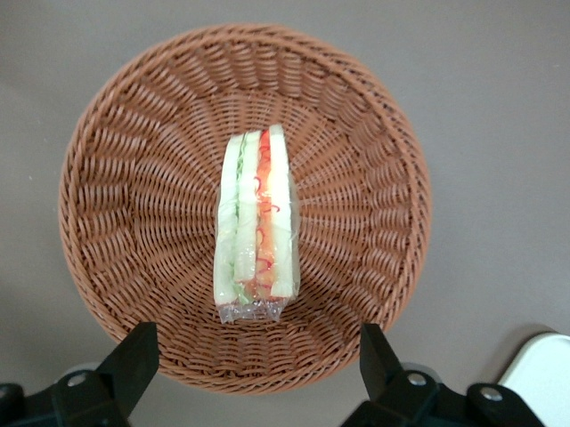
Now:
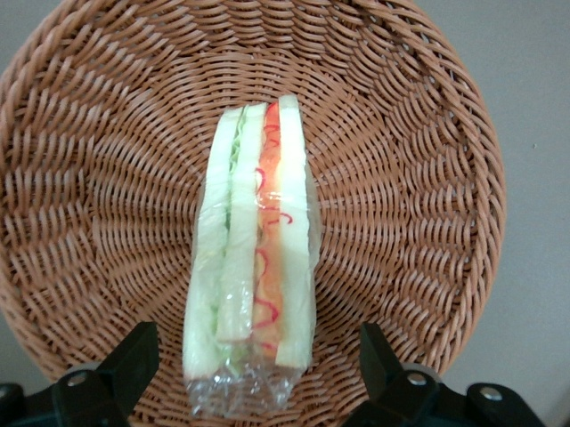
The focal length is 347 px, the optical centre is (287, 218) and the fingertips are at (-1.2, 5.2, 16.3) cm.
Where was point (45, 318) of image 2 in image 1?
[106, 292]
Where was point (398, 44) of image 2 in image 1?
[350, 87]
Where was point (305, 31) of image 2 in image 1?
[286, 79]
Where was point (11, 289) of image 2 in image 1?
[83, 270]
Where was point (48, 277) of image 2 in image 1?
[106, 263]
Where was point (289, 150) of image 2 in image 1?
[277, 164]
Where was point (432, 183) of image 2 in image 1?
[383, 183]
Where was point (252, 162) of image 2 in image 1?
[252, 172]
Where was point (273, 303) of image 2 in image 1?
[268, 259]
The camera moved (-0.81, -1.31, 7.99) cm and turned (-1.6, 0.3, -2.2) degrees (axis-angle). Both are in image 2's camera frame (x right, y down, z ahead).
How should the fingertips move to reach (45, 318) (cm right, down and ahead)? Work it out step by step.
Match in image 1: (106, 292)
Lens distortion: small
Corrected for the turn = (106, 292) rotated by (1.6, -0.3, 2.2) degrees = (102, 275)
Parallax in x = 102 - 45 = 57 px
Pixels from centre = 102 - 287 = -185 px
Depth = (focal length · move right - pixels from centre · move ahead) / parallax = (347 · (-0.81) - (-185) · 7.99) / 57 = (-281.07 - (-1478.15)) / 57 = 1197.08 / 57 = 21.0 cm
Right of the camera ≈ -14.8 cm
Down from the camera ≈ 6.2 cm
Offset = (right, down, depth) - fingertips = (-14.8, 6.2, 21.0) - (-1.2, 5.2, 16.3) = (-13.6, 1.0, 4.7) cm
Between the fingers? no
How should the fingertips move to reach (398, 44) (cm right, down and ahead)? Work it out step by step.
Match in image 1: (350, 87)
Lens distortion: small
Corrected for the turn = (350, 87) rotated by (1.6, -0.3, 2.2) degrees = (354, 78)
Parallax in x = 354 - 398 = -44 px
Pixels from centre = 354 - 287 = 67 px
Depth = (focal length · move right - pixels from centre · move ahead) / parallax = (347 · (-0.81) - 67 · 7.99) / (-44) = (-281.07 - 535.33) / (-44) = -816.4 / (-44) = 18.6 cm
Right of the camera = (x - centre x) · depth / focal length = (398 - 287) · 18.6 / 347 = 5.9 cm
Down from the camera = (y - centre y) · depth / focal length = (44 - 218) · 18.6 / 347 = -9.3 cm
Offset = (right, down, depth) - fingertips = (5.9, -9.3, 18.6) - (-1.2, 5.2, 16.3) = (7.1, -14.5, 2.3) cm
Between the fingers? no
